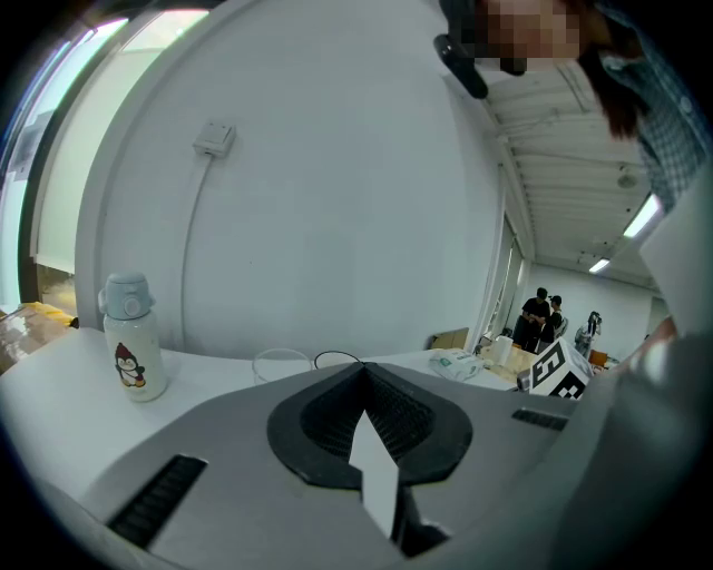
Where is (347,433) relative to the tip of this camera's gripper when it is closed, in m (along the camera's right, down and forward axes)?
(-0.015, 0.031, -0.034)

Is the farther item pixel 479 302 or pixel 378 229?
pixel 479 302

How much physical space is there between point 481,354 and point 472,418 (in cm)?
183.5

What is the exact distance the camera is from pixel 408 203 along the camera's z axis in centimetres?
62.4

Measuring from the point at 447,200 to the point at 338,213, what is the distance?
635 millimetres

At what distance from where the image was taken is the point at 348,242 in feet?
1.71

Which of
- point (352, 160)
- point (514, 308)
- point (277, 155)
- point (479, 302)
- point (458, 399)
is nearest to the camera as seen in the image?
point (458, 399)

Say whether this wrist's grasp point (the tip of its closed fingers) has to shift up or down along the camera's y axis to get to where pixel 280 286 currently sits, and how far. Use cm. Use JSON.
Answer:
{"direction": "up", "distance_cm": 4.5}

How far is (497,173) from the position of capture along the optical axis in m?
1.22

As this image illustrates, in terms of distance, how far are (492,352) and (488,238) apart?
998 millimetres

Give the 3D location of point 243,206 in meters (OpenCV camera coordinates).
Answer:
(-0.290, -0.195, 0.352)

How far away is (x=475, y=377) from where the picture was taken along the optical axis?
40.3 cm

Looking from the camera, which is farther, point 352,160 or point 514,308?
point 514,308

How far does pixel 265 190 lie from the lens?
371mm

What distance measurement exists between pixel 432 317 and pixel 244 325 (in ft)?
2.83

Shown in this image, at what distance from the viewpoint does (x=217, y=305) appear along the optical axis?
359mm

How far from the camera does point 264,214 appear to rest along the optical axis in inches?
15.08

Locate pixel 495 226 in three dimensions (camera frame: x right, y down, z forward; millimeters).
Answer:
(1266, -533, 1265)

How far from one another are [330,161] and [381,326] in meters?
0.62

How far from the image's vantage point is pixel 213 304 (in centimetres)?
35.3

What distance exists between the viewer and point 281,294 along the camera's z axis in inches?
17.50

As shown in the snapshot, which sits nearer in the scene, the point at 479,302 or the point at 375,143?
the point at 375,143

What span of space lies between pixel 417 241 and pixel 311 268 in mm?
465

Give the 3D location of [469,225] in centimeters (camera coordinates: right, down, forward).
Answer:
(71.9, -38.0, 94.5)

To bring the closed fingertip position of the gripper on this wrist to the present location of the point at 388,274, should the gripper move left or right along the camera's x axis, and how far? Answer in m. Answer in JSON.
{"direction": "right", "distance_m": 0.105}

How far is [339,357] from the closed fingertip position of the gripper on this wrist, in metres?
0.18

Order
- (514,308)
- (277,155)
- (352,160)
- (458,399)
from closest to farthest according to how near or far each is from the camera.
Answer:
(458,399)
(277,155)
(352,160)
(514,308)
